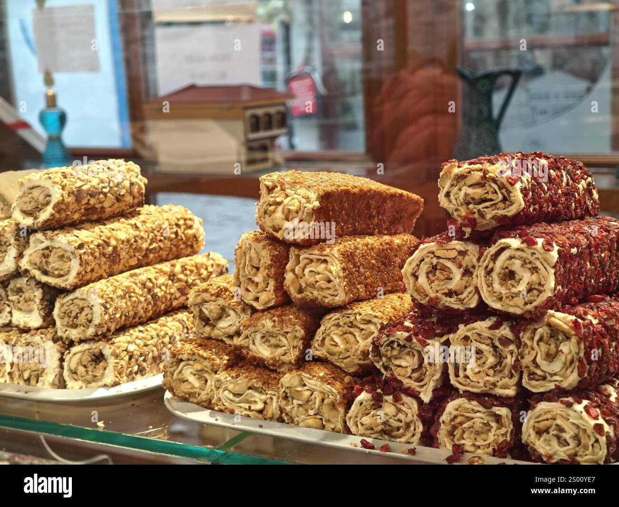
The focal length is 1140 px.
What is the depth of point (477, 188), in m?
0.71
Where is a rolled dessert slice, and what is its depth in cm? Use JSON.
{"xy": [111, 245], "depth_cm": 89.5}
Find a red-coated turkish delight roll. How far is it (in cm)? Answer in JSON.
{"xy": [516, 190], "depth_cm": 69.7}
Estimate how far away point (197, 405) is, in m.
0.83
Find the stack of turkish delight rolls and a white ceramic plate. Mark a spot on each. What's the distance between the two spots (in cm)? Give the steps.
Stack of turkish delight rolls: pixel (301, 302), depth ≈ 80.6 cm
White ceramic plate: pixel (309, 433), depth ≈ 76.9 cm
Difference across the image ≈ 8.7 cm
Depth difference = 80.6 − 76.9 = 3.7 cm
Distance = √(difference across the image² + depth difference²) = √(8.7² + 3.7²) = 9.5 cm
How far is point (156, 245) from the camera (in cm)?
94.8
